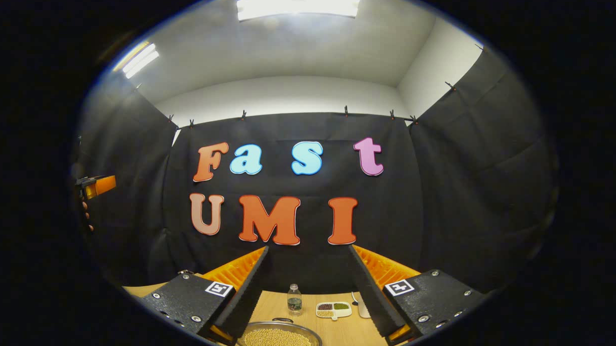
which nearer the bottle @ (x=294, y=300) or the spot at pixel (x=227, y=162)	the bottle @ (x=294, y=300)
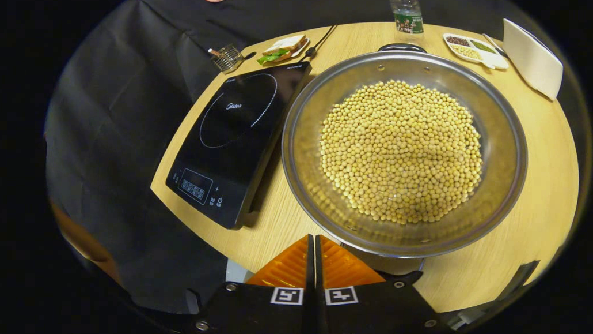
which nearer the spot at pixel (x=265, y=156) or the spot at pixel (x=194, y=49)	the spot at pixel (x=265, y=156)
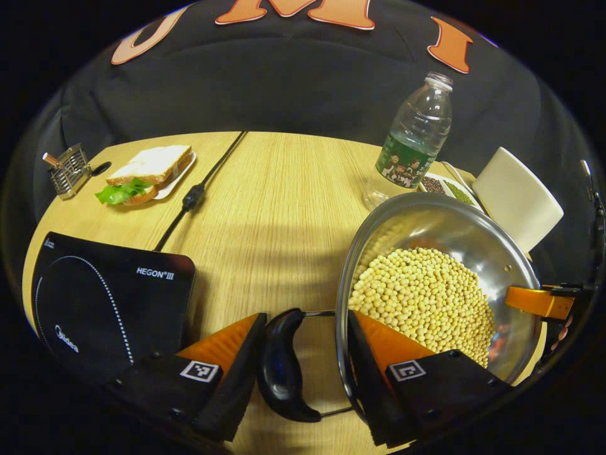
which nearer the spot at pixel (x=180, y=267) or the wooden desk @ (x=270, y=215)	the spot at pixel (x=180, y=267)
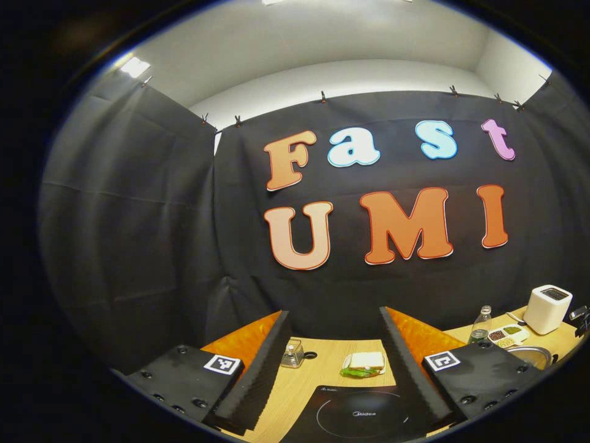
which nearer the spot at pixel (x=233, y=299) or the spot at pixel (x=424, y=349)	the spot at pixel (x=424, y=349)
